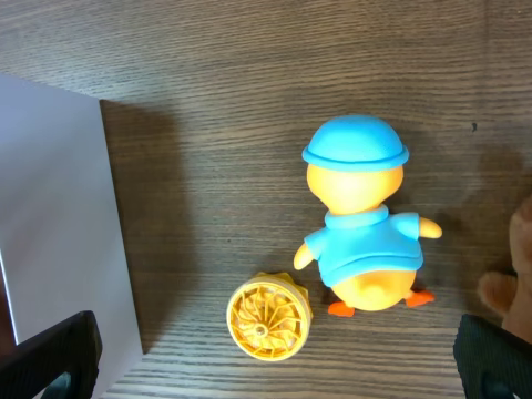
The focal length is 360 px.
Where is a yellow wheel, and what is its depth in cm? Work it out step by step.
Location: (269, 315)
Edges: (269, 275), (269, 360)
Size in pixels = 360 − 275 = 85 px
Real size ≈ 5.1 cm
Distance from the camera = focal length × real size / size in pixels = 360 × 5.1 / 85 = 21.6 cm
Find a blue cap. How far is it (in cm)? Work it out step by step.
Location: (356, 144)
Edges: (309, 143), (401, 143)
Size in pixels = 401 − 309 = 92 px
Real size ≈ 4.6 cm
Distance from the camera = focal length × real size / size in pixels = 360 × 4.6 / 92 = 18.0 cm
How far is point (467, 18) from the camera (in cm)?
19.9
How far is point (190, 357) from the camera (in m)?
0.25
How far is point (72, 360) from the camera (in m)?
0.08
